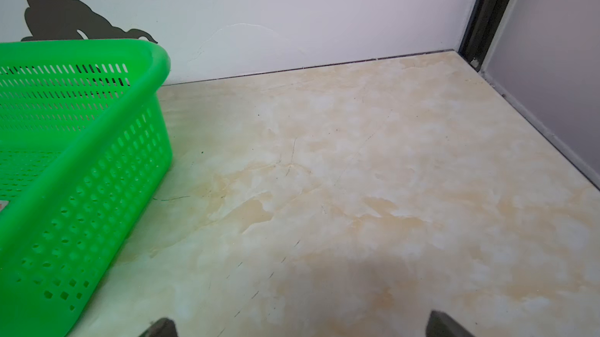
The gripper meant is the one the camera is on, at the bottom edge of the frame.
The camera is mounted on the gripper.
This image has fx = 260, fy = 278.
> Fingertips to the green basket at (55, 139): how far? (Unit: centimeters) Round it. Answer in a sentence.
The straight-line distance between the gripper tips and the green basket is 37 centimetres.
